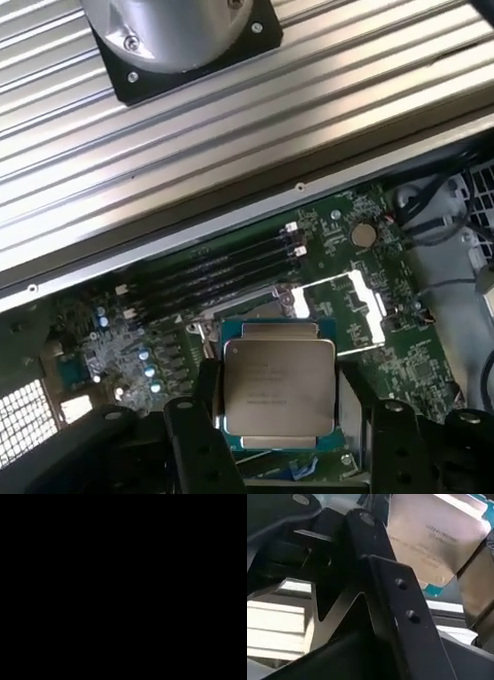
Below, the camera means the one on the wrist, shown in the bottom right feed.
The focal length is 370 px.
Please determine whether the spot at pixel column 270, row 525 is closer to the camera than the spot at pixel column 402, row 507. Yes
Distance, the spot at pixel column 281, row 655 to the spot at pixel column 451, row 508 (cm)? ~44 cm
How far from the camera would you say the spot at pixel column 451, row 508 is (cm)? ~13 cm
